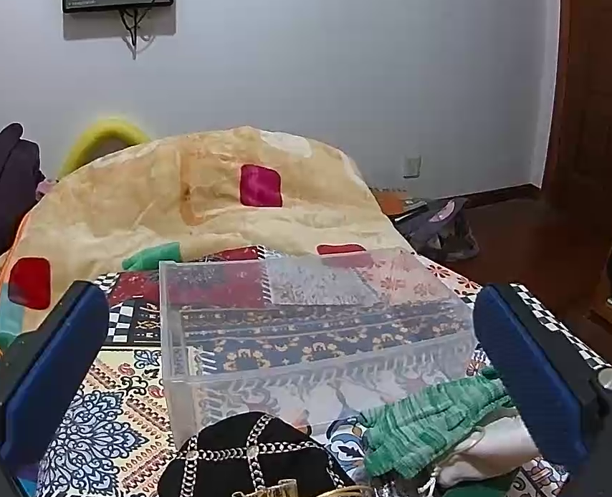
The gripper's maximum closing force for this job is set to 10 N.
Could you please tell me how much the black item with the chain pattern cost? Sorry, the photo can't tell me its price.
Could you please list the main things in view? Clear plastic bin, blanket, patterned bedding, clothing items, gripper jaws, door
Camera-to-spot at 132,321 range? 17 inches.
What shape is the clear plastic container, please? Rectangular
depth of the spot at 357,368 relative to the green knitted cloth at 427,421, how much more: 2 inches.
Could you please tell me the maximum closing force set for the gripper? 10 N
